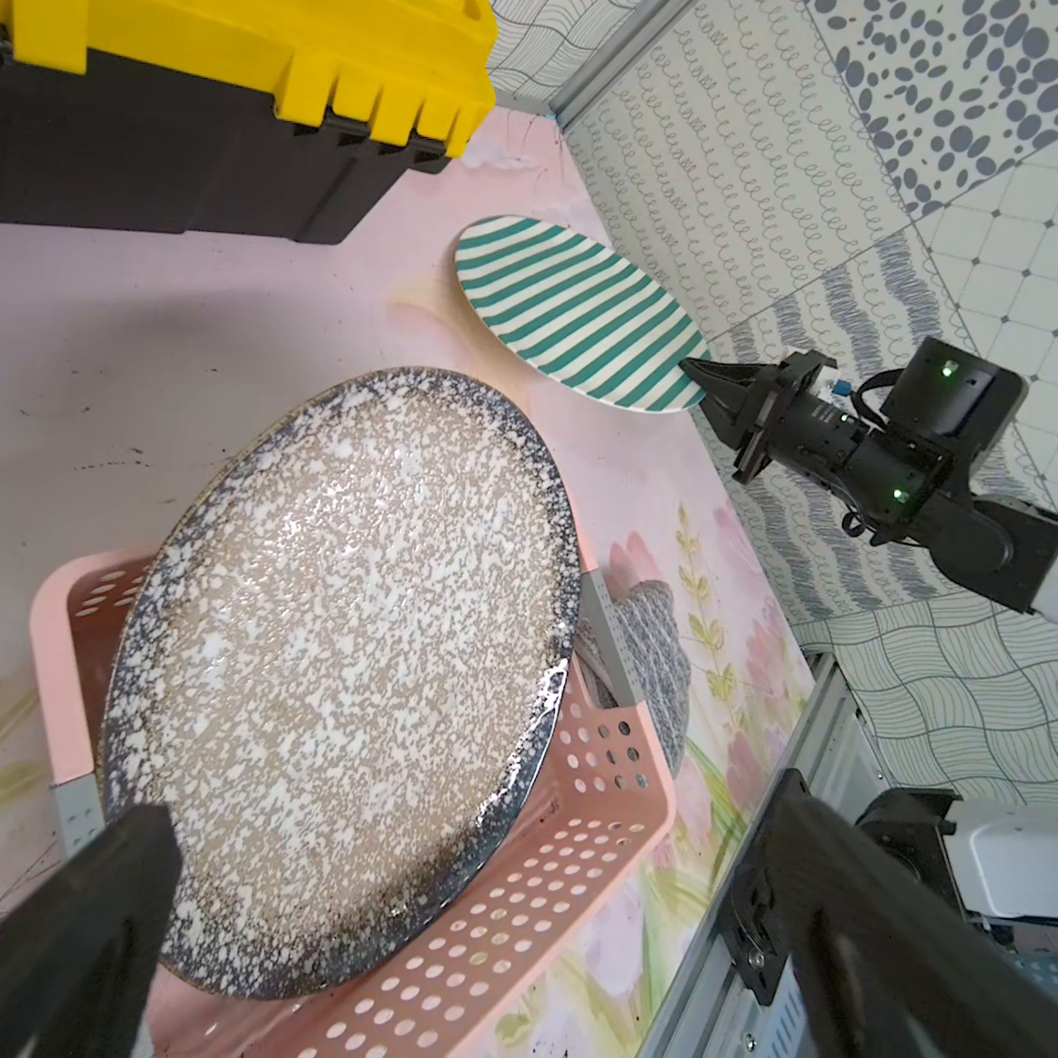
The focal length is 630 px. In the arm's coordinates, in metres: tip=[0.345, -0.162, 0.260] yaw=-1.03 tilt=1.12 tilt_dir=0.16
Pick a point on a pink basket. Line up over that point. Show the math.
Pink basket: at (439, 993)
Spot straight below the gripper: (120, 858)
Error right in the picture ≈ 0.129 m
Error up in the picture ≈ -0.049 m
Picture right, in the arm's axes = (cos(yaw), sin(yaw)) = (cos(-1.03), sin(-1.03)) = (0.515, -0.857)
Picture up, in the arm's axes = (-sin(yaw), cos(yaw)) = (0.857, 0.515)
Move = error right × picture right + error up × picture up = 0.129 × (0.515, -0.857) + (-0.049) × (0.857, 0.515) = (0.024, -0.136) m
Goal = tip + move = (0.345, -0.162) + (0.024, -0.136) = (0.369, -0.298) m
Length of the move = √(0.024² + (-0.136)²) = 0.138 m
Lined up before the move (within 0.02 m)? 0.138 ≥ 0.02, so no
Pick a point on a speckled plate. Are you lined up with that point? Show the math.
Speckled plate: at (339, 676)
Spot straight below the gripper: (120, 858)
Error right in the picture ≈ 0.061 m
Error up in the picture ≈ 0.067 m
Picture right, in the arm's axes = (cos(yaw), sin(yaw)) = (cos(-1.03), sin(-1.03)) = (0.515, -0.857)
Picture up, in the arm's axes = (-sin(yaw), cos(yaw)) = (0.857, 0.515)
Move = error right × picture right + error up × picture up = 0.061 × (0.515, -0.857) + 0.067 × (0.857, 0.515) = (0.089, -0.018) m
Goal = tip + move = (0.345, -0.162) + (0.089, -0.018) = (0.434, -0.180) m
Length of the move = √(0.089² + (-0.018)²) = 0.091 m
Lined up (within 0.02 m)? 0.091 ≥ 0.02, so no
